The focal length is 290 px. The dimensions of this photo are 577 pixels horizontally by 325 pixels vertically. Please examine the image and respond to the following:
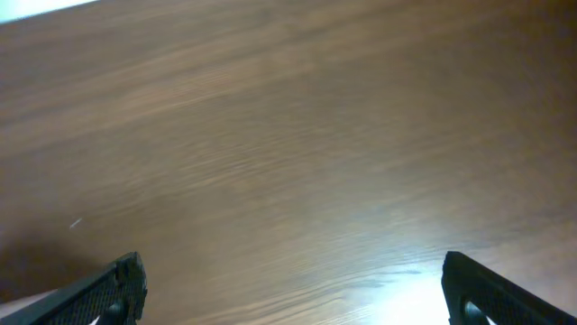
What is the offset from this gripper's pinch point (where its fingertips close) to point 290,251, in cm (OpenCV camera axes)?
(0.6, 7.0, 24.8)

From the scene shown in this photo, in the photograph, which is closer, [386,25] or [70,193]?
[70,193]

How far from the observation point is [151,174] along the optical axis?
1.107 ft

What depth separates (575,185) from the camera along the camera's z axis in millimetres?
368

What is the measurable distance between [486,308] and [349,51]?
33.2 centimetres

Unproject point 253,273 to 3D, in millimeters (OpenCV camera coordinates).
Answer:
(-37, 130, 339)

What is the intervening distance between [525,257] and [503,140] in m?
0.148

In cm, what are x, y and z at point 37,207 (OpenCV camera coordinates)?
(-28.2, 5.2, 32.8)

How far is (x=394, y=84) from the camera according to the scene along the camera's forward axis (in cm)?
35.9

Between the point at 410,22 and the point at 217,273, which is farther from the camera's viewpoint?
the point at 410,22

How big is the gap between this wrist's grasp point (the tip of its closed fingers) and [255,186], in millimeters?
251

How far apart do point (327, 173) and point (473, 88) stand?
21.5cm

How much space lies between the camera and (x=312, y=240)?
0.344 metres

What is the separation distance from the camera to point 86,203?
332mm

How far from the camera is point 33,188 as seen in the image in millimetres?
329

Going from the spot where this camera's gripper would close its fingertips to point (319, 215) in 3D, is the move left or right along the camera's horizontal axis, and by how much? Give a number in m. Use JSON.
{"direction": "right", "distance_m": 0.040}

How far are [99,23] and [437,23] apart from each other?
413 mm

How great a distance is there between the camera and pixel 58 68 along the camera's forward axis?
33.7cm

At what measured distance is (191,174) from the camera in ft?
1.115

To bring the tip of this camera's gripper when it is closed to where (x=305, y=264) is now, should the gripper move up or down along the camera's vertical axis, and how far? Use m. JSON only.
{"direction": "down", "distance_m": 0.086}

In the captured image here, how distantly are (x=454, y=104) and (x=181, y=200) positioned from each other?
35.2 cm

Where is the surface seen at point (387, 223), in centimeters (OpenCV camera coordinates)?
(12.2, 7.4, 35.0)

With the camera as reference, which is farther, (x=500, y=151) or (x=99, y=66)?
(x=500, y=151)

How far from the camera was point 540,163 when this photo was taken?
36.6 cm

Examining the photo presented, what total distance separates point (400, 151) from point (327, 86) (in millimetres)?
119
